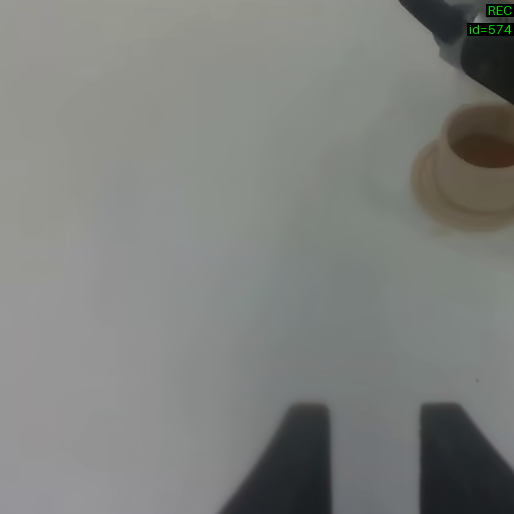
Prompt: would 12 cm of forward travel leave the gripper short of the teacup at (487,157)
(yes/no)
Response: yes

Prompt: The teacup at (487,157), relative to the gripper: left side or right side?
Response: Hmm, right.

